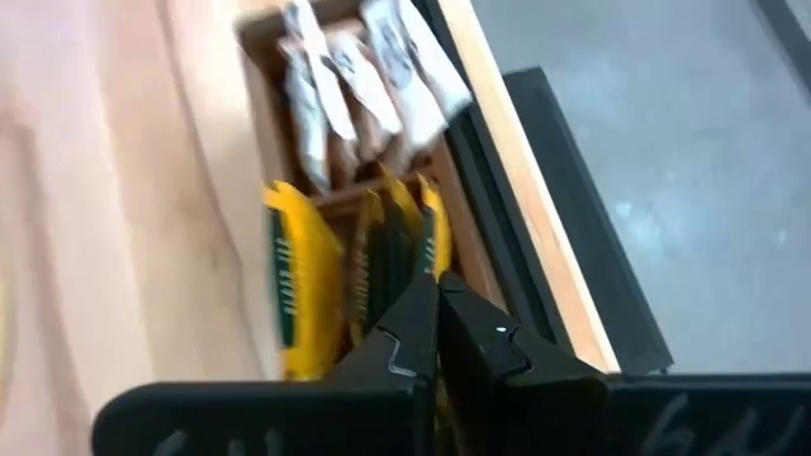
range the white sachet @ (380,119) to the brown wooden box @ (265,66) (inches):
3
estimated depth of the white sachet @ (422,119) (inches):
6
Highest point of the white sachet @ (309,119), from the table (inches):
3
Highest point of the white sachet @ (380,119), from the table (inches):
3
